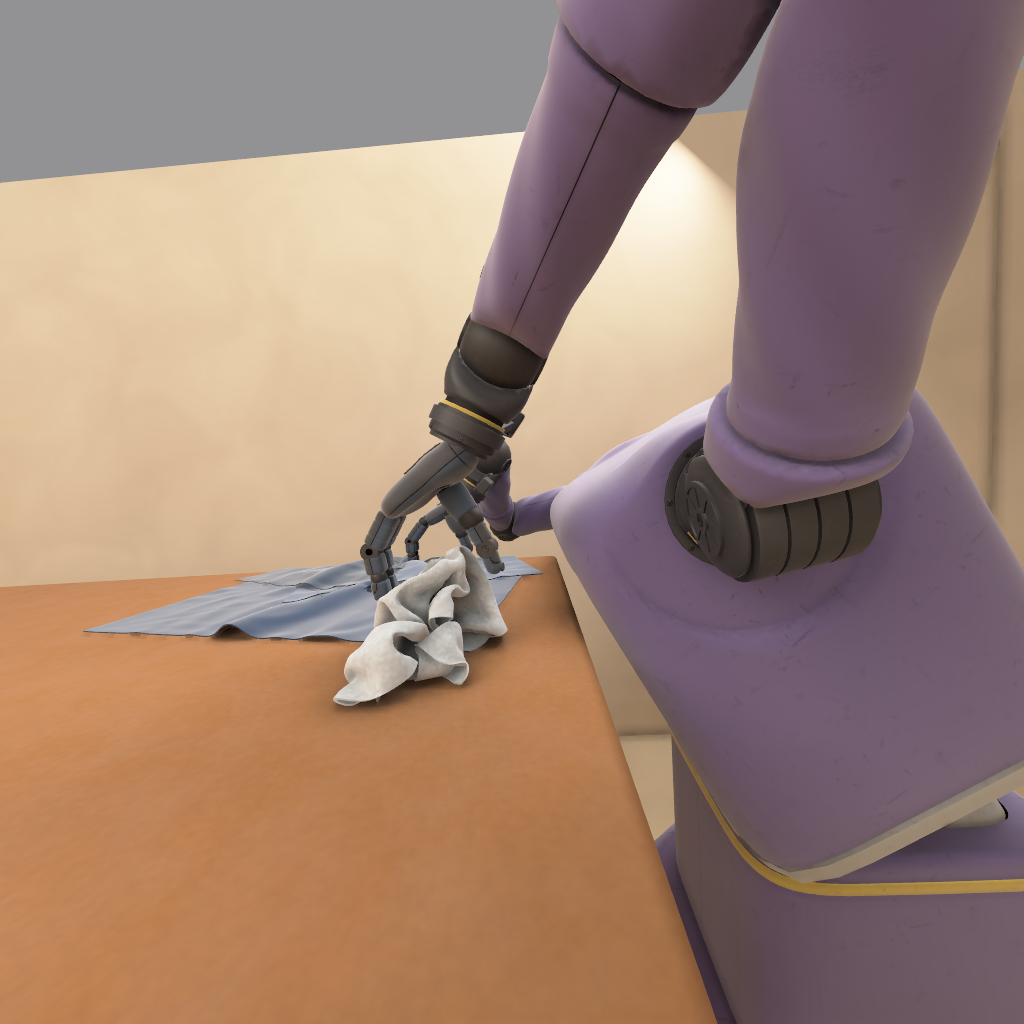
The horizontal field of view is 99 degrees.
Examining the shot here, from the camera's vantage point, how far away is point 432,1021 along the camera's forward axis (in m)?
0.120

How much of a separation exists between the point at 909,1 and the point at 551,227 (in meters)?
0.140

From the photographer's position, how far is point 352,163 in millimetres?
1323

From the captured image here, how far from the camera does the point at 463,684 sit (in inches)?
12.45

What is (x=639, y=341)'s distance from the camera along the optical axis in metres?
1.335

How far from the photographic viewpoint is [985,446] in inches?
52.11

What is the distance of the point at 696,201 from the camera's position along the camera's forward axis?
1296 mm

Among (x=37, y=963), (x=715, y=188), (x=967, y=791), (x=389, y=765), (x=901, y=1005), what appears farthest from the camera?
(x=715, y=188)

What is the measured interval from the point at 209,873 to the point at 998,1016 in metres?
0.766

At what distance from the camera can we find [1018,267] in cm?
122.5

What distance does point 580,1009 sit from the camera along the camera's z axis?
12.0 cm

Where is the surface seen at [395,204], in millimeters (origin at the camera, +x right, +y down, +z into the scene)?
(-356, -939, 1328)

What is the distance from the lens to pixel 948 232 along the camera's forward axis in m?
0.162

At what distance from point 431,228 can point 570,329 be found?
1.720 ft

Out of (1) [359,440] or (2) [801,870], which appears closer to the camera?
(2) [801,870]

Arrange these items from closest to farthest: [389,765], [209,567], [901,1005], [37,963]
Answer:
[37,963] < [389,765] < [901,1005] < [209,567]

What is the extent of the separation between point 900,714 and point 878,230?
16.15 inches

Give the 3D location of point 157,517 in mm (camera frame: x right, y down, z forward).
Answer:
(-1172, 18, 1437)

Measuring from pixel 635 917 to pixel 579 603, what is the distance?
4.226 feet

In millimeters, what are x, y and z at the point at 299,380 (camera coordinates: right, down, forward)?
(-676, -418, 1383)

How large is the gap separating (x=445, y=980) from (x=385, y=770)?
10.8cm

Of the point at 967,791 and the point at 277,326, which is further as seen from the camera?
the point at 277,326

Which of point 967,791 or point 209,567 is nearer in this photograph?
point 967,791
